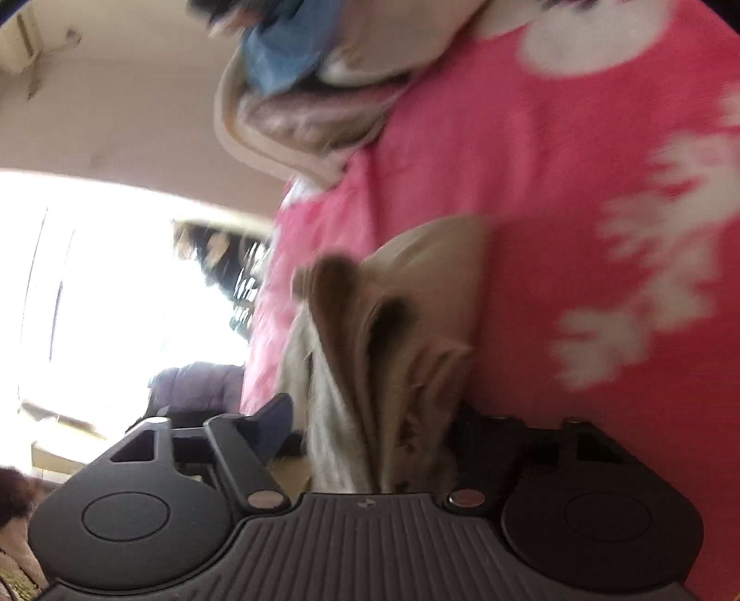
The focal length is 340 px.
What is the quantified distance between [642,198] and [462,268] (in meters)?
0.070

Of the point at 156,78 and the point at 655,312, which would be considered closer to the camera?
the point at 655,312

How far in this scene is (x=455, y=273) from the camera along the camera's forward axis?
11.7cm

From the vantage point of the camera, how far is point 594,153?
0.097 m

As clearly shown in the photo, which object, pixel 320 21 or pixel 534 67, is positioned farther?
pixel 320 21

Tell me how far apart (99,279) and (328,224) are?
2.916 metres

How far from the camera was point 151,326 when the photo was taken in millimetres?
2530

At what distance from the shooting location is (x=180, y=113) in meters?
1.369

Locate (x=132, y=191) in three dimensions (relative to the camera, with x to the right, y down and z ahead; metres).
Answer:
(-1.144, -0.617, 1.323)

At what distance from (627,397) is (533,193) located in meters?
0.089

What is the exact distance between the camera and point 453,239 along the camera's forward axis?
12.3cm

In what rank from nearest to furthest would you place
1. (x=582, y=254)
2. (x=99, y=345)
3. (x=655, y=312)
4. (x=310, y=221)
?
(x=655, y=312), (x=582, y=254), (x=310, y=221), (x=99, y=345)

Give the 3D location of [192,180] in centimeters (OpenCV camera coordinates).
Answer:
(-85.3, -66.7, 143.7)

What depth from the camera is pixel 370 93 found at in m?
0.246

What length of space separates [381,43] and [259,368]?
1.707ft

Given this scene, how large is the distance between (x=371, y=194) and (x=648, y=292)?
0.753 feet

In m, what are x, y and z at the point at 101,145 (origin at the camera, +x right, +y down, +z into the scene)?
(-1.359, -0.878, 1.210)

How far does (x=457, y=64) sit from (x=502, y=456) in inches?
9.83

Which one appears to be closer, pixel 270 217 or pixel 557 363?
pixel 557 363

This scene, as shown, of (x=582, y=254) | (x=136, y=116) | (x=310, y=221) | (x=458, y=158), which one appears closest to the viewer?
(x=582, y=254)

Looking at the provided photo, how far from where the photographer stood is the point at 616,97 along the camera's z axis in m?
0.085

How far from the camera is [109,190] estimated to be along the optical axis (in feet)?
4.284

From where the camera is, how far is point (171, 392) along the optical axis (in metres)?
1.100
